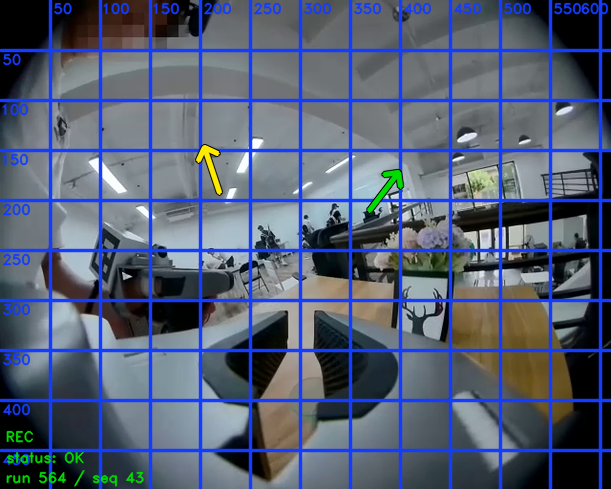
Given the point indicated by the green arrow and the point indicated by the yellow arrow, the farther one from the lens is the point indicated by the green arrow.
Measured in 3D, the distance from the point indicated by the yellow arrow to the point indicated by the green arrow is 5.59 meters.
